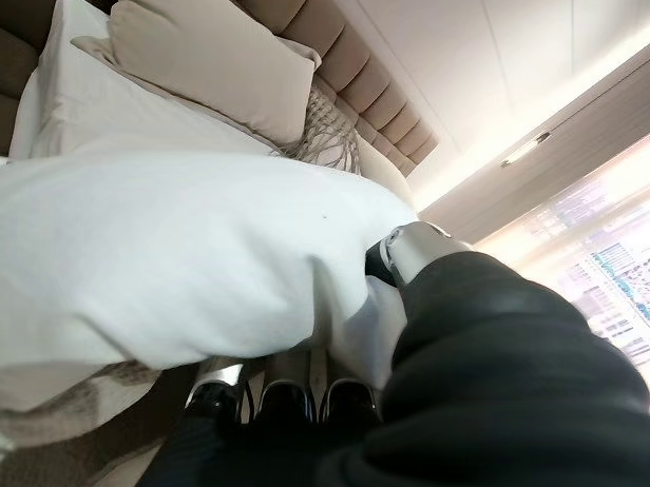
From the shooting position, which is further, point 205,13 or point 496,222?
point 496,222

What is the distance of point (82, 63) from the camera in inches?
25.19

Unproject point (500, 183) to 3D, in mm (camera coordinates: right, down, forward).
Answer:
(1493, -508, 2824)

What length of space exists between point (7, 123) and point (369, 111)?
1.370 metres

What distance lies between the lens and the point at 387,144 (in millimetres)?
1879

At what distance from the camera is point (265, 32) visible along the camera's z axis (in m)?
1.041

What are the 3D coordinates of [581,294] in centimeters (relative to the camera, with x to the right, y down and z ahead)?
(208.4, 41.6, 271.9)

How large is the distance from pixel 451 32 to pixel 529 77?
0.804m

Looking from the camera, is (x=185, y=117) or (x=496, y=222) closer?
(x=185, y=117)

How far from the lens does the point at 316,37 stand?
3.973ft

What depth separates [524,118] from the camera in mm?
2454

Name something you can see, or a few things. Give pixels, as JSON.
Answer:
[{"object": "duvet", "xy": [163, 244]}]

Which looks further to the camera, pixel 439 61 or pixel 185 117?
pixel 439 61

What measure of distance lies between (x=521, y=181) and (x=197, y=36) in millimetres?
2730

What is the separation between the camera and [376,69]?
4.758 feet

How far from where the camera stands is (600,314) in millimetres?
2674

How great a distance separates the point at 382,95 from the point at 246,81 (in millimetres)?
845

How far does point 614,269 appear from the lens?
2.573 meters
